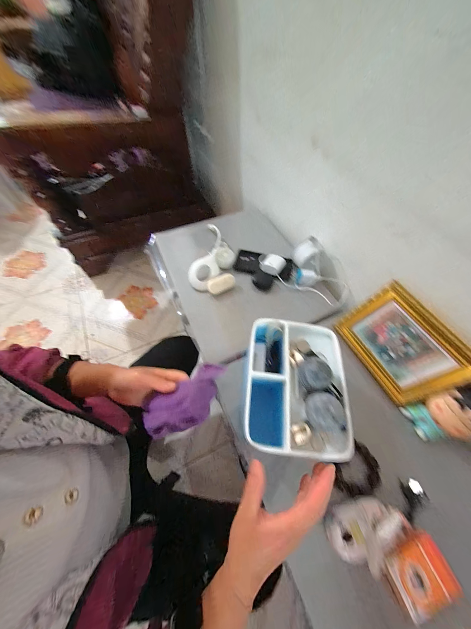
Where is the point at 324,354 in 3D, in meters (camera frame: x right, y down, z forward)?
(0.158, 0.070, 0.362)

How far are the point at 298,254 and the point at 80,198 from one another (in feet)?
3.066

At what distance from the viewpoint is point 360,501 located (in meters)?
0.330

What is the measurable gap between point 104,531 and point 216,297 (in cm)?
43.8

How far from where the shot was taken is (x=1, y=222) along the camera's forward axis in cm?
127.7

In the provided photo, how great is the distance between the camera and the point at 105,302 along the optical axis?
40.05 inches

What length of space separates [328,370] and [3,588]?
362mm

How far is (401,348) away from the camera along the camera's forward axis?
0.410 m

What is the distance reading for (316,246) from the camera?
1.721 ft

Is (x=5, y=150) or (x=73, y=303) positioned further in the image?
(x=73, y=303)

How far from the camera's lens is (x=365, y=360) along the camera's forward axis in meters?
0.454

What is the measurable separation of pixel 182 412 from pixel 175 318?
741mm

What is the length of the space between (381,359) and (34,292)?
145.8 cm

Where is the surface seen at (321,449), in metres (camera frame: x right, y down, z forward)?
(0.120, 0.188, 0.284)

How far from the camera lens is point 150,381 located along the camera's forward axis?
12.42 inches

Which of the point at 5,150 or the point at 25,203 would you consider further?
the point at 25,203

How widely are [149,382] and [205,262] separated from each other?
1.169 feet

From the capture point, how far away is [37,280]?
1059mm

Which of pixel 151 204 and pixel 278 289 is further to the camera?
pixel 151 204

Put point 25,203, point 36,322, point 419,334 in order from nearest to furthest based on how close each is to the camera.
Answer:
1. point 419,334
2. point 36,322
3. point 25,203

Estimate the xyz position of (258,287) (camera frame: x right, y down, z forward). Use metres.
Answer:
(0.065, -0.073, 0.559)

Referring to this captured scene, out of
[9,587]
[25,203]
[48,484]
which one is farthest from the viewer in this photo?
[25,203]

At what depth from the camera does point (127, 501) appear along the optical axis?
30.8 centimetres
